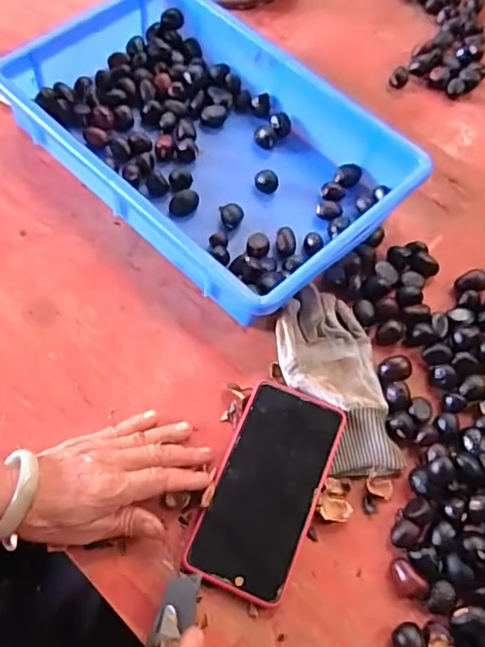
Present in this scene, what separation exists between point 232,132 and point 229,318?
0.235m

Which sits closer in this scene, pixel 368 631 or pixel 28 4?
pixel 368 631

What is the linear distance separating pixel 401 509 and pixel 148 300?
0.911ft

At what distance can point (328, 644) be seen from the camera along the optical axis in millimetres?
377

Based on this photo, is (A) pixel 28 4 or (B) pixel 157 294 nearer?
(B) pixel 157 294

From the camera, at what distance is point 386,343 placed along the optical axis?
519 mm

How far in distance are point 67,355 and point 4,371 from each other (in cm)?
5.5

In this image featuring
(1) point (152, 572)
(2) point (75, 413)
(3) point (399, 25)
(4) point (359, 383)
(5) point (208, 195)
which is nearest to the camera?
(1) point (152, 572)

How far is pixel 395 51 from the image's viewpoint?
0.748 meters

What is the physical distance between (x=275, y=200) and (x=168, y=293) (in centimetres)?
16.0

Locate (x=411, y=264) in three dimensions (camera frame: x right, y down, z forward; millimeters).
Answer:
(157, -52, 562)

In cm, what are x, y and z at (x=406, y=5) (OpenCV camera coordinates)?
(20.2, -40.1, 80.6)

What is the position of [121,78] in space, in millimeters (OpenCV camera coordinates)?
(-137, -263, 626)

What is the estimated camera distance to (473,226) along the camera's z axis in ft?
2.034

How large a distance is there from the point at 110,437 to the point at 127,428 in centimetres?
1.7

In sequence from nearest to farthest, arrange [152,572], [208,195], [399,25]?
[152,572], [208,195], [399,25]

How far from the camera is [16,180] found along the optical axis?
1.808 feet

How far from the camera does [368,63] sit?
2.425 ft

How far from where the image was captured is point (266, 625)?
1.226 ft

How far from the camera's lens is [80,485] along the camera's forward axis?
1.162 feet

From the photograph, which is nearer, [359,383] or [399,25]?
[359,383]

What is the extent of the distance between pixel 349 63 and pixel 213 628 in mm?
664

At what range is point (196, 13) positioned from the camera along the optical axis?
2.146ft
